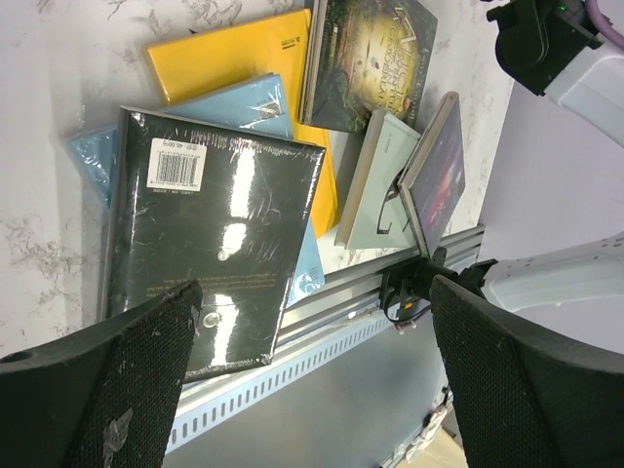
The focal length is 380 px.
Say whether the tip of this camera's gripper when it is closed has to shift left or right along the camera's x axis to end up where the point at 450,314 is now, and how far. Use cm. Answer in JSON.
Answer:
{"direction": "right", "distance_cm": 4.6}

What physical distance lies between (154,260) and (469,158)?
0.600 meters

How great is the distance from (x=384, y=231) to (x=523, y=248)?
499 millimetres

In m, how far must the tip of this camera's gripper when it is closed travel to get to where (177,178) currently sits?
0.146

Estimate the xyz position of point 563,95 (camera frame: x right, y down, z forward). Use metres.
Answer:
(0.216, -0.124, 0.332)

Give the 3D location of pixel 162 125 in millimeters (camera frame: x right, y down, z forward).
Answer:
(-95, -67, 232)

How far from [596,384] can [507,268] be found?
0.493m

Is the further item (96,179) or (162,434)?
(96,179)

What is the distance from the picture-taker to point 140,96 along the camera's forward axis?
0.843ft

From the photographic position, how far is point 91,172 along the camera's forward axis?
0.237 metres

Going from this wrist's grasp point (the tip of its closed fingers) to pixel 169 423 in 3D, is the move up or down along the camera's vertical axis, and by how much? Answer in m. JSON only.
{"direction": "down", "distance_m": 0.041}

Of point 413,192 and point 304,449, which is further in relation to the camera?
point 304,449

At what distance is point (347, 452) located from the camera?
678mm

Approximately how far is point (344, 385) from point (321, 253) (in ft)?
0.841

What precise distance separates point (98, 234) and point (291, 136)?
161 millimetres

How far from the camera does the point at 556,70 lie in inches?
12.79

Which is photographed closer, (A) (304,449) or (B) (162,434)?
(B) (162,434)

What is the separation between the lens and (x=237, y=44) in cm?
28.2

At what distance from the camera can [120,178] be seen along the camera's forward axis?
233 millimetres

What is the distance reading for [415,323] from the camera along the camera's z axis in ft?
2.324

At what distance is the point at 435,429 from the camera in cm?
100.6

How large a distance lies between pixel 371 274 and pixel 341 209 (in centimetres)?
14.9

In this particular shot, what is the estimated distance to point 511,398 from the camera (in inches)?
3.42

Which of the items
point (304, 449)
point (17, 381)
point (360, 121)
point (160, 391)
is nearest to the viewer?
point (17, 381)

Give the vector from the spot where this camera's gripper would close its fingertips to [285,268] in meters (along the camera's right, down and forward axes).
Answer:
(-0.027, 0.010, 0.187)

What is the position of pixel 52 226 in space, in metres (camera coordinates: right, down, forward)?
(-0.170, -0.006, 0.242)

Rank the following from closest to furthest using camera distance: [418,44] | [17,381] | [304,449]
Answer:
[17,381] → [418,44] → [304,449]
